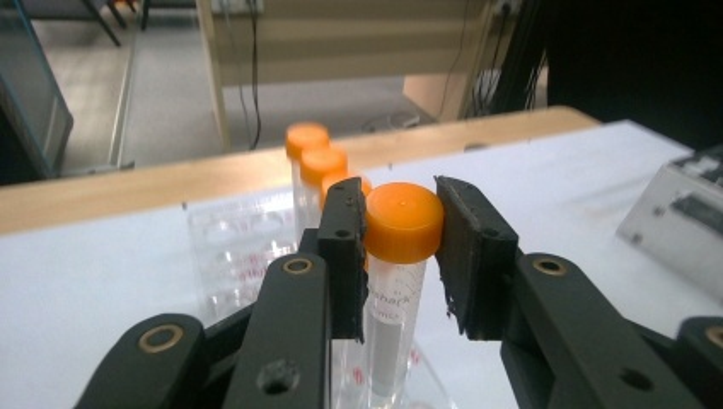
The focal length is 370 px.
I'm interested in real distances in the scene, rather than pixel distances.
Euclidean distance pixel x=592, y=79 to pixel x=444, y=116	0.84 meters.
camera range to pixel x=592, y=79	1.19 meters.
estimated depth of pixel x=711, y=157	0.30 meters.
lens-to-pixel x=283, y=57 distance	1.39 meters.
